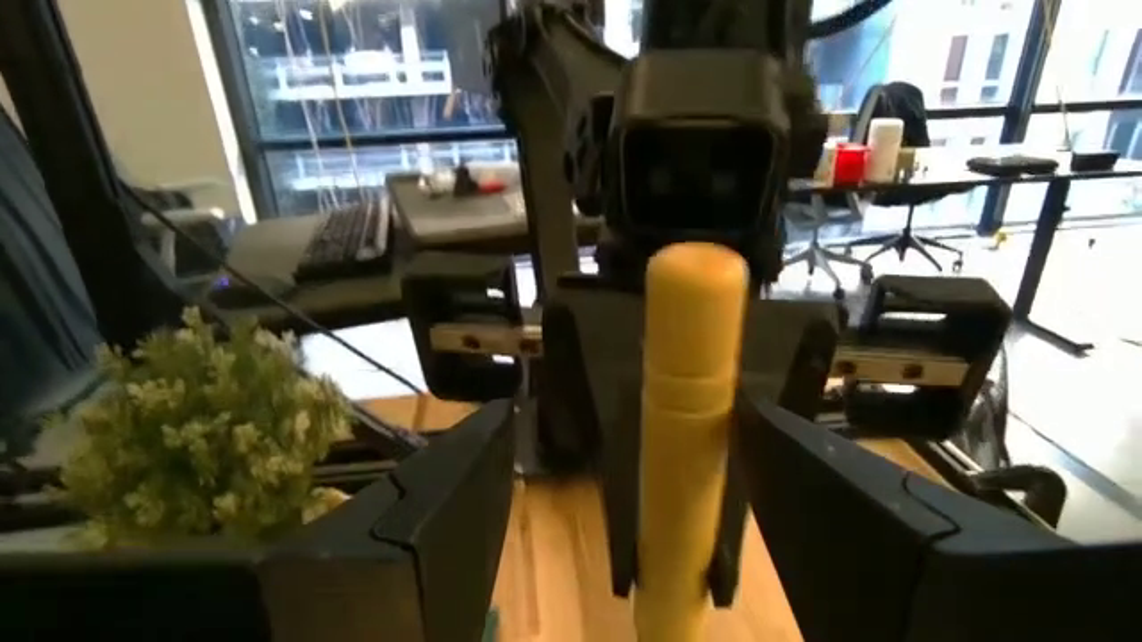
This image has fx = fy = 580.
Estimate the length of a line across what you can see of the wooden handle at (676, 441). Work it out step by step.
True size ~ 1.6 cm
Edge pixels: (642, 440), (727, 444)
Apparent size = sqrt((727 - 642)**2 + (444 - 440)**2) = 85 px
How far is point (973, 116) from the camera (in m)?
3.731
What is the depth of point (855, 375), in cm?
18.3
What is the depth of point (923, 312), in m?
0.167
